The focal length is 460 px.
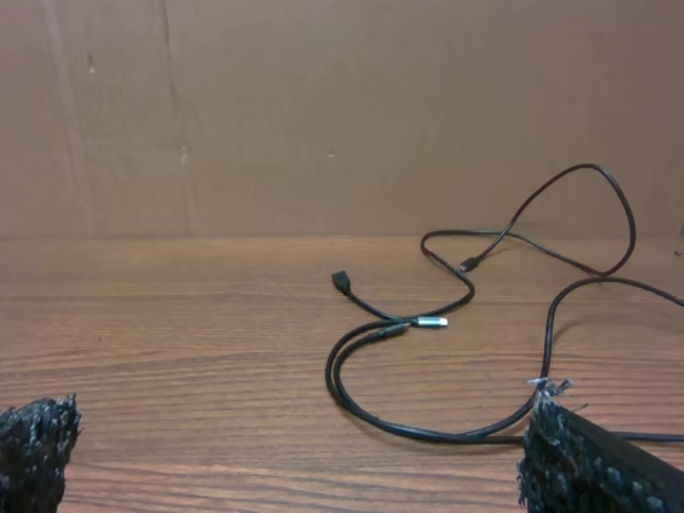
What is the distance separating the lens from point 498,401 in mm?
356

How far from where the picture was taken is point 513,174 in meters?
0.61

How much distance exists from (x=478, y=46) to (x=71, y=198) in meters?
0.55

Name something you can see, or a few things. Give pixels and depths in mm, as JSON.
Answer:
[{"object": "brown wall", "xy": [281, 114], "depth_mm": 564}]

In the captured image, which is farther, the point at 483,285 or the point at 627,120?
the point at 627,120

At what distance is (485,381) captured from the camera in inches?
14.84

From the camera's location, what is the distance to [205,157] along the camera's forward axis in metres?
0.58

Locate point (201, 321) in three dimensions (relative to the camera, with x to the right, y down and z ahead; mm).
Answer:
(-137, 63, 441)

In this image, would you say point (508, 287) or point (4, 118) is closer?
point (508, 287)

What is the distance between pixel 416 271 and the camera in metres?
0.54

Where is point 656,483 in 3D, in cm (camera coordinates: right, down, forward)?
(4.3, 3.1, 6.7)

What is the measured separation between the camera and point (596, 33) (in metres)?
0.54

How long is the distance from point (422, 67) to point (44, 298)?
19.60 inches

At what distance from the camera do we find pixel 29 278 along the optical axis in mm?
510

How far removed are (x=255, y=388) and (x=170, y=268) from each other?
242mm

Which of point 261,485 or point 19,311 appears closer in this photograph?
point 261,485

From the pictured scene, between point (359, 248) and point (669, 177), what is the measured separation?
399mm

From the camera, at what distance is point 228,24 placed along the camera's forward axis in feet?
1.70
